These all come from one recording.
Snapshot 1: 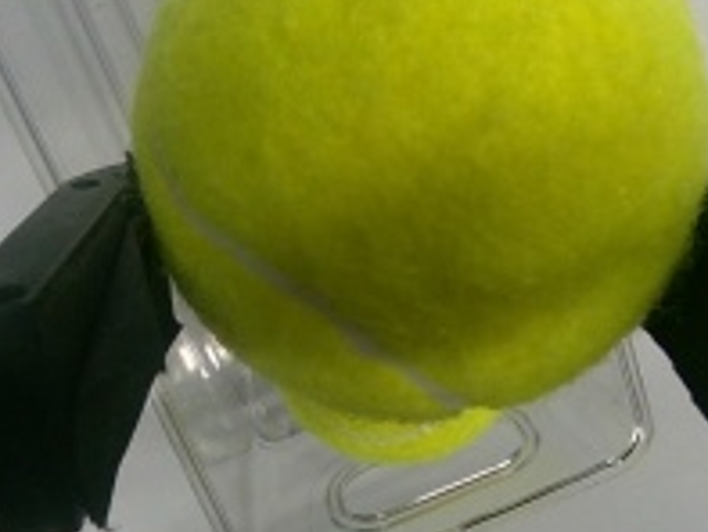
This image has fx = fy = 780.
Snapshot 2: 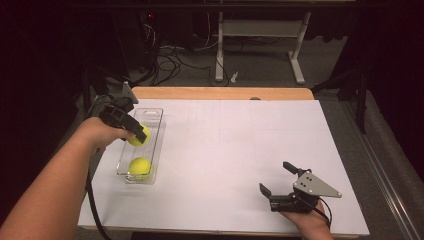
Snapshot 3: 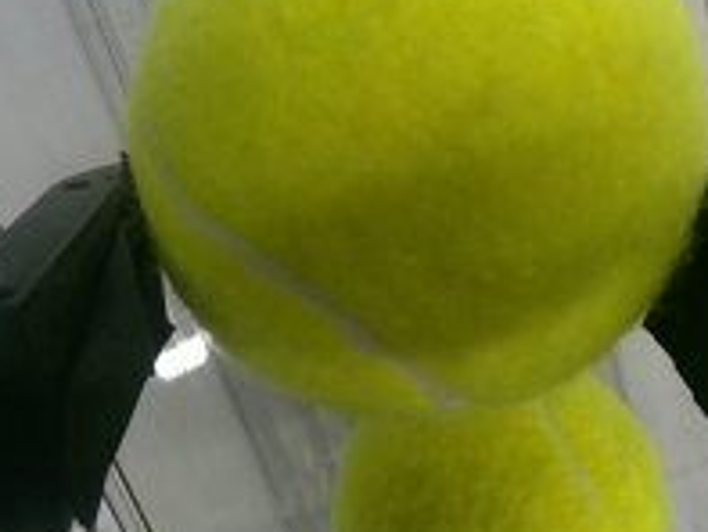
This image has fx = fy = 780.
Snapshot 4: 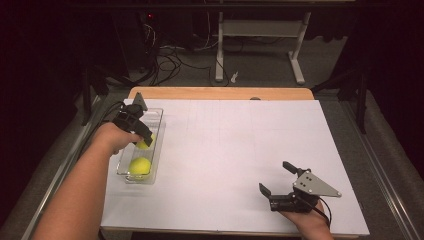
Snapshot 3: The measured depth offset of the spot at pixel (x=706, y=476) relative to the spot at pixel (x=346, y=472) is five centimetres.
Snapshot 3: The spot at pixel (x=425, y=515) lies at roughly fourteen centimetres from the camera.
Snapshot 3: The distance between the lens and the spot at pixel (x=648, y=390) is twenty centimetres.
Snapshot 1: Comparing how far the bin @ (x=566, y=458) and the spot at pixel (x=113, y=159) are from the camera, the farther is the spot at pixel (x=113, y=159).
